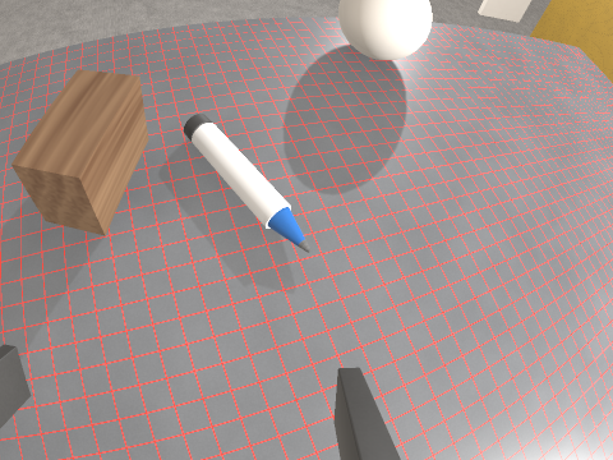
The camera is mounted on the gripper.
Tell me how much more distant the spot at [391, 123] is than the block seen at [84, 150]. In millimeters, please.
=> about 104 mm
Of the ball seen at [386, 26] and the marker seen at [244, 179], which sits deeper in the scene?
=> the ball
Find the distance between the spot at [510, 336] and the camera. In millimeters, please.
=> about 171 mm
